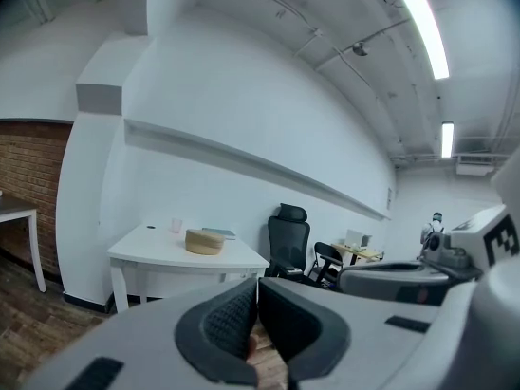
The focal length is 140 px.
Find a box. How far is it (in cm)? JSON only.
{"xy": [204, 241], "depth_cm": 70.5}
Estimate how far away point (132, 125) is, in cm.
80.3
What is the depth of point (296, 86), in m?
1.368
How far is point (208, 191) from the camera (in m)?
1.173
